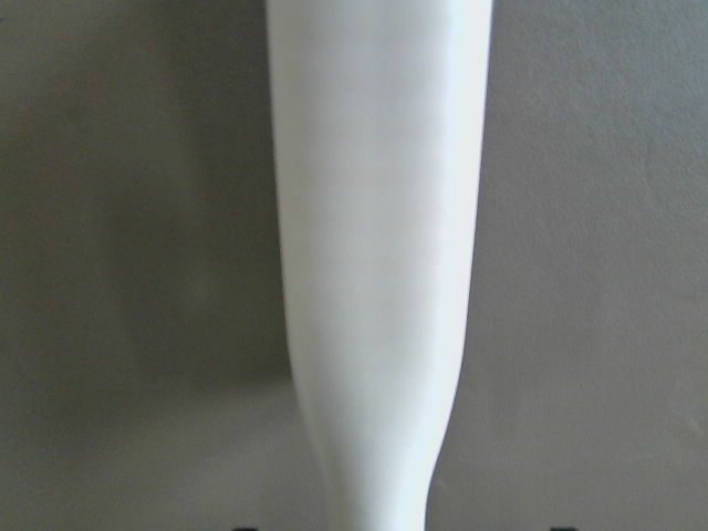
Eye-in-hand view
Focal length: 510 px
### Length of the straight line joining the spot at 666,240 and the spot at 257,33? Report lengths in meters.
0.138 m.

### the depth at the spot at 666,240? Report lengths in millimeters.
160 mm.

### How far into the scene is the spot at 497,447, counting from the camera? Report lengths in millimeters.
185 mm.

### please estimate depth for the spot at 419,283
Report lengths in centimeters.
10.1 cm.

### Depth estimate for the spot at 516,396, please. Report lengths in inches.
7.0 in.

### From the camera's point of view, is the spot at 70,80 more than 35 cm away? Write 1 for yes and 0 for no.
0

